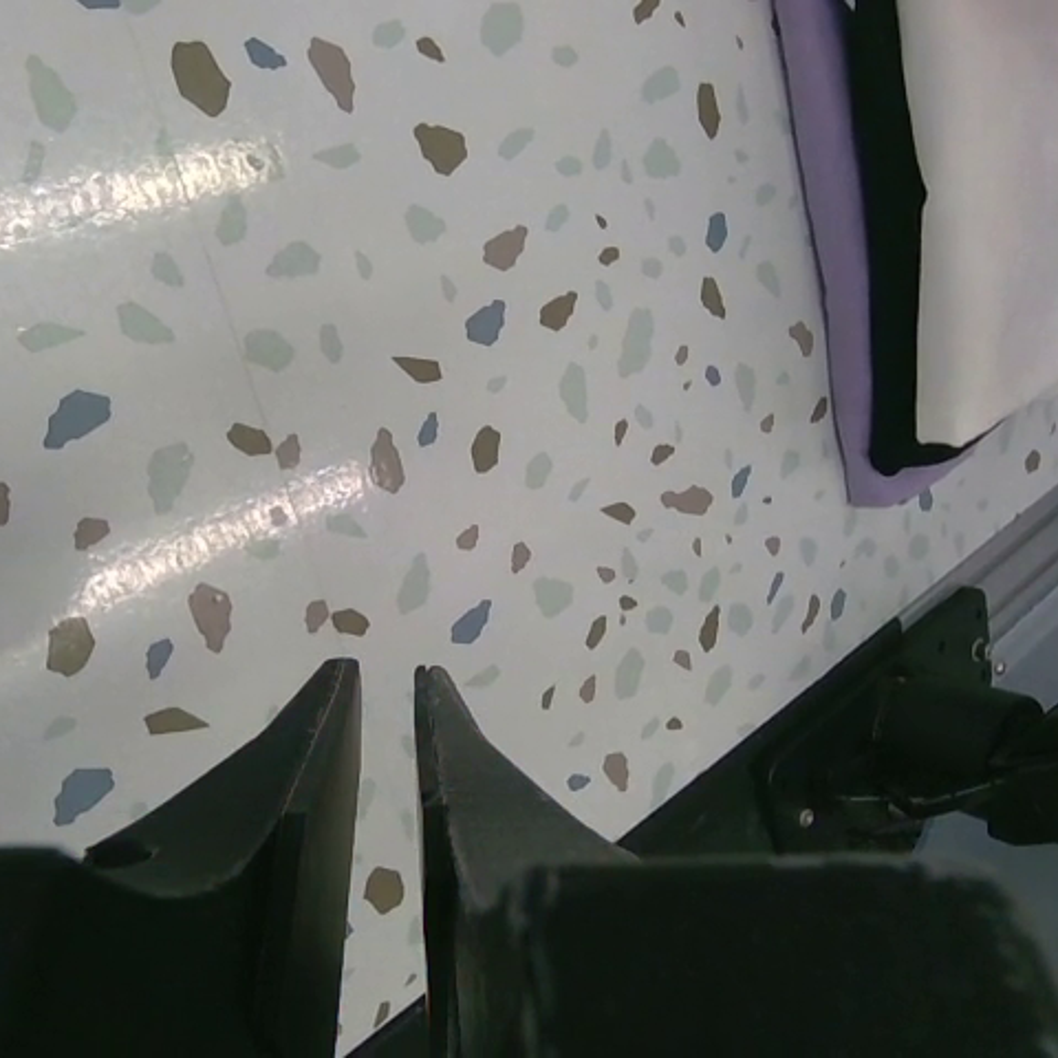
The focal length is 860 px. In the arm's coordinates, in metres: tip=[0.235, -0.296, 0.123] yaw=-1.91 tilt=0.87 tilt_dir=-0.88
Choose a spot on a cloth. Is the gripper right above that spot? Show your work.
Cloth: at (1015, 82)
Going straight down, the gripper lands at: (190, 576)
Offset right in the image ≈ 0.288 m
Offset up in the image ≈ 0.172 m
Image right, in the arm's axes = (cos(yaw), sin(yaw)) = (cos(-1.91), sin(-1.91)) = (-0.333, -0.943)
Image up, in the arm's axes = (-sin(yaw), cos(yaw)) = (0.943, -0.333)
Move = offset right × image right + offset up × image up = 0.288 × (-0.333, -0.943) + 0.172 × (0.943, -0.333) = (0.066, -0.329) m
Goal = tip + move = (0.235, -0.296) + (0.066, -0.329) = (0.301, -0.625) m
Distance to move = √(0.066² + (-0.329)²) = 0.336 m
Lined up (within 0.02 m)? 0.336 ≥ 0.02, so no
